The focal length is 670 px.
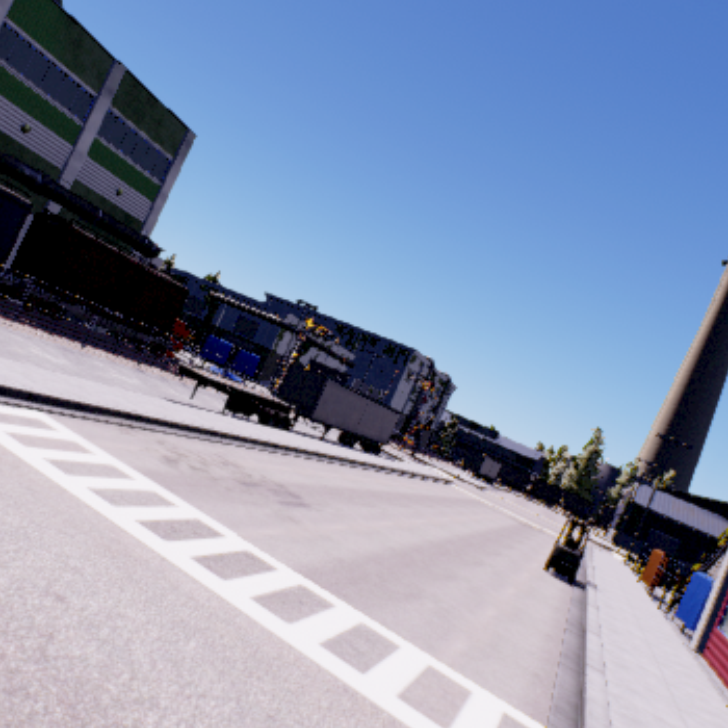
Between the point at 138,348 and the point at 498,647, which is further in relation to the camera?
the point at 138,348

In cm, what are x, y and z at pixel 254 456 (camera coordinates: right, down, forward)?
(-373, 299, 2168)

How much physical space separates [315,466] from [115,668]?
21157 mm

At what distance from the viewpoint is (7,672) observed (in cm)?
472

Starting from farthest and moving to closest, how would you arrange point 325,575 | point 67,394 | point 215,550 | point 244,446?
point 244,446
point 67,394
point 325,575
point 215,550

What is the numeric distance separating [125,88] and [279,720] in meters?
38.3

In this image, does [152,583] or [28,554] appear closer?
[28,554]

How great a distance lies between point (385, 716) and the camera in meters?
7.47

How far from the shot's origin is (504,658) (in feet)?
40.2

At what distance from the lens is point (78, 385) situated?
55.9ft

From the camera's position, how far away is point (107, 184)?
37789mm

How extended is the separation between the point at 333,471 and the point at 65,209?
22.0m

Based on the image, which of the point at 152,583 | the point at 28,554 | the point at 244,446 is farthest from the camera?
the point at 244,446

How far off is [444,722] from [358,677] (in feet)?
3.41

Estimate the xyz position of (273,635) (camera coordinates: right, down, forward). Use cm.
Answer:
(-114, 319, 803)

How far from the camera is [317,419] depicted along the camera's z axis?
40.1m

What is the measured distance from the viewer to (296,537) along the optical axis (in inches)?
528

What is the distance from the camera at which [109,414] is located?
16.0m

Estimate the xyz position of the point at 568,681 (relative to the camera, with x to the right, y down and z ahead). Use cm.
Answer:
(330, 535, 1256)

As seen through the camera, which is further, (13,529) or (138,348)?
(138,348)

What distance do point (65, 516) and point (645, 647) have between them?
633 inches

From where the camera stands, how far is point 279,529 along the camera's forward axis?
13424mm

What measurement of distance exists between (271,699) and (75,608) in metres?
2.05
